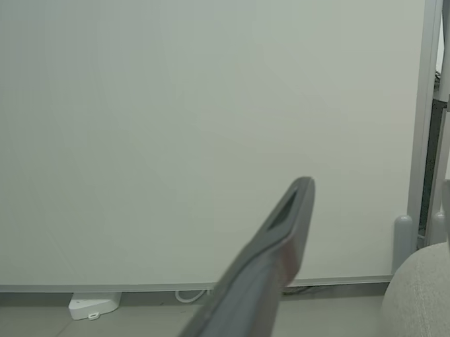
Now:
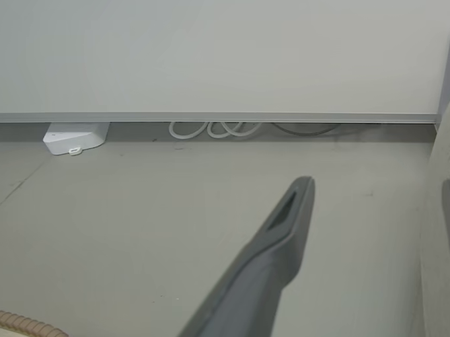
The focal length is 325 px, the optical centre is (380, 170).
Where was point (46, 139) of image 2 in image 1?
[71, 306]
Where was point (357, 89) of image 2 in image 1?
[329, 261]
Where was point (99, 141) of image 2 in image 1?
[114, 306]
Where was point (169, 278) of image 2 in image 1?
out of view
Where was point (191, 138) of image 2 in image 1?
[194, 301]
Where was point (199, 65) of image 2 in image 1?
[213, 250]
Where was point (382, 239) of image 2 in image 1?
out of view
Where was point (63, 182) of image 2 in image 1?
out of view
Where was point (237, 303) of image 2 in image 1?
on the gripper
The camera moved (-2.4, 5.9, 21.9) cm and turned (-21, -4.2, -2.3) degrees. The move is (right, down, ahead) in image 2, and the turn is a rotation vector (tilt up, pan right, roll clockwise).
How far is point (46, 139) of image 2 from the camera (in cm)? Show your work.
In image 1: (71, 306)
Lens distortion: too large to triangulate
Depth ~ 56.2 cm
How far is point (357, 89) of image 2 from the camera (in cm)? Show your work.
In image 1: (329, 261)
Lens distortion: small
Without the rotation = (329, 261) rotated by (21, 4.2, 2.3) degrees = (354, 138)
Disparity in y = 138 - 89 = 49 px
Pixels from centre = 138 - 170 = -32 px
Depth = (focal length * move down - pixels from centre * move ahead) / disparity = (325 * 5.9 - (-32) * 21.9) / 49 = (1917.5 - (-700.8)) / 49 = 2618.3 / 49 = 53.4 cm
